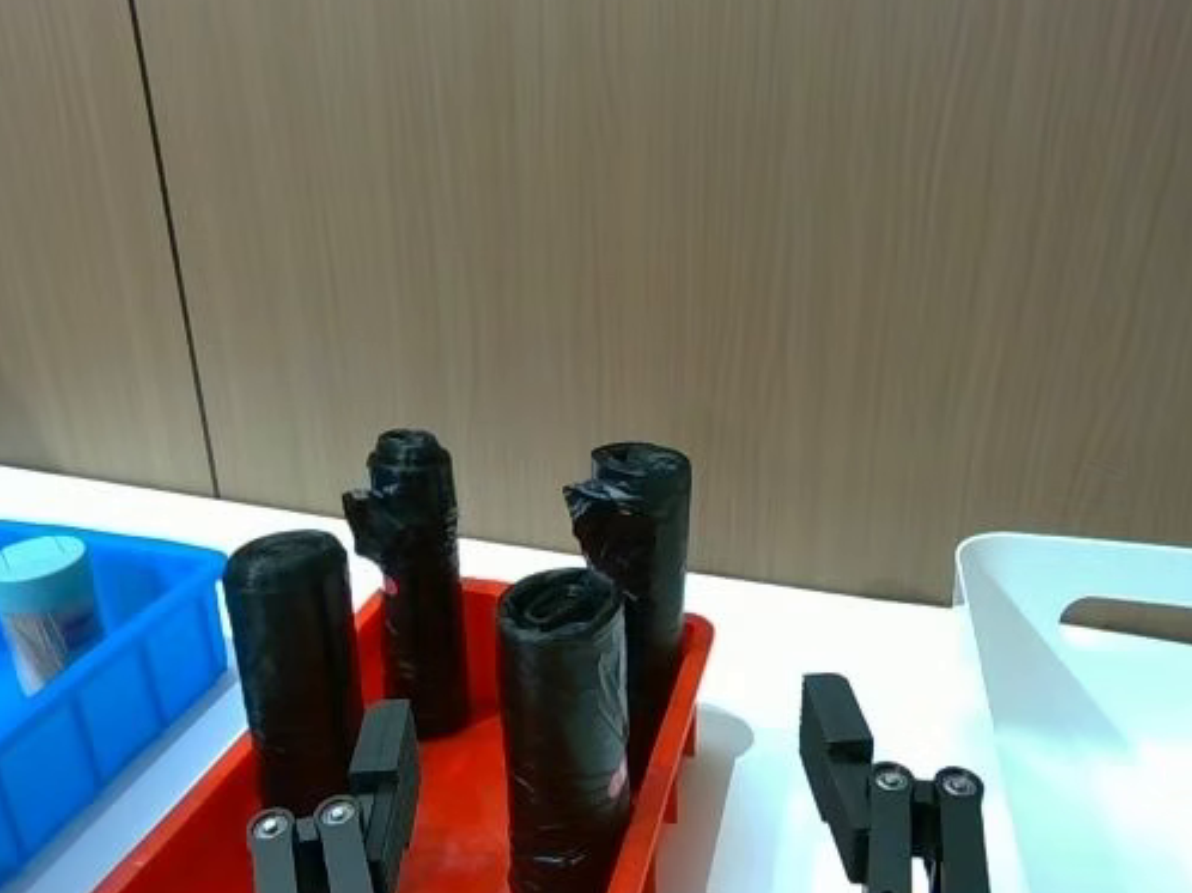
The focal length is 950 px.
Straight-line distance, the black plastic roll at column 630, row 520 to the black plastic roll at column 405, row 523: 11 cm.
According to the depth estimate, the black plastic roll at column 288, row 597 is 34 cm from the camera.
